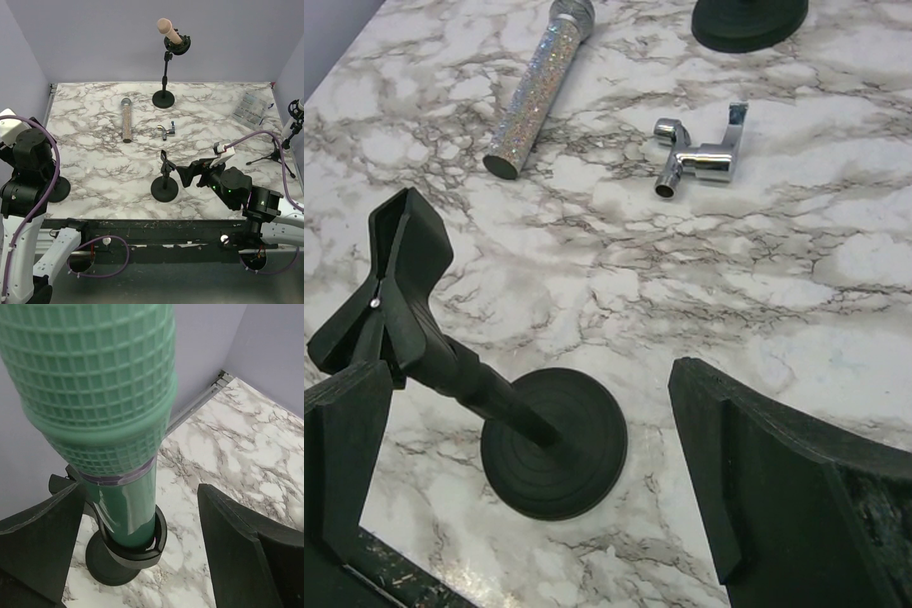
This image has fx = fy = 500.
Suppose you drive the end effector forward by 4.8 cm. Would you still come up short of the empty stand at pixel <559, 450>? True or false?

True.

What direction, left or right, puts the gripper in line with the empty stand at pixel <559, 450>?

Right.

